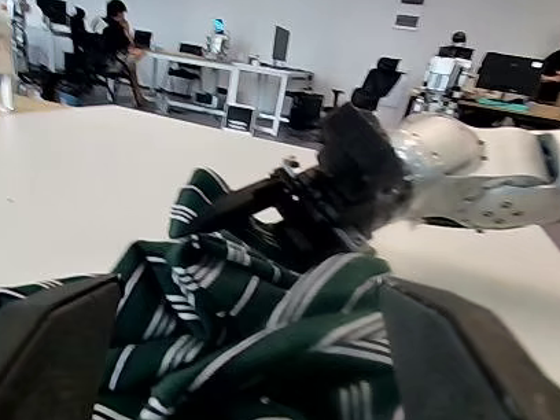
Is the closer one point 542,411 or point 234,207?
point 542,411

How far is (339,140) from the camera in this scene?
0.744 ft

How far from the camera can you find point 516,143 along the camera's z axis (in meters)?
0.31

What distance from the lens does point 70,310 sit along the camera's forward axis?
0.227ft

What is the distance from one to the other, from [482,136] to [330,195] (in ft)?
0.45

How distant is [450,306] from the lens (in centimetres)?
7.4

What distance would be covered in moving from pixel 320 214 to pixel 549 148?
178 mm

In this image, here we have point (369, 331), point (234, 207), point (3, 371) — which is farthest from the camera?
point (234, 207)

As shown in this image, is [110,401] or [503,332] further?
[110,401]

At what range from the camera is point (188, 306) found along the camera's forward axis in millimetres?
159

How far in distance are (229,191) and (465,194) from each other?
0.16 metres

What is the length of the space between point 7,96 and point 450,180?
2.134ft

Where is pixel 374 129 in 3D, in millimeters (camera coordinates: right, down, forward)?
(47, -40, 221)

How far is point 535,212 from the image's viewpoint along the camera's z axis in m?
0.31

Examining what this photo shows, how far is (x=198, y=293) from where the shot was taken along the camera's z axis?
15.6cm

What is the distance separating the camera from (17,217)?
0.957ft

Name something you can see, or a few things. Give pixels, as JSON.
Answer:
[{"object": "bunched cloth", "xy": [240, 368]}]

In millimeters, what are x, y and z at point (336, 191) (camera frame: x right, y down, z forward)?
(32, -10, 242)
